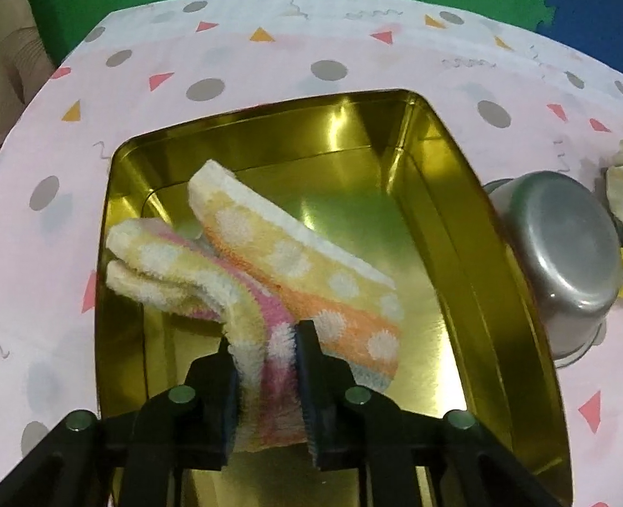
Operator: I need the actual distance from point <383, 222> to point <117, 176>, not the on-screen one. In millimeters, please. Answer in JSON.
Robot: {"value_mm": 146}
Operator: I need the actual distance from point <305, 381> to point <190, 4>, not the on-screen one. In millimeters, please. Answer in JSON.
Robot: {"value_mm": 444}
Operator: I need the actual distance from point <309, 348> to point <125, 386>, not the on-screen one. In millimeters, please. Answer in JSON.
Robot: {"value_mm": 84}
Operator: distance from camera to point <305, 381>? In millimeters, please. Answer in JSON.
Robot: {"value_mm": 89}
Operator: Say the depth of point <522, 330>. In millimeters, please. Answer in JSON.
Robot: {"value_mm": 124}
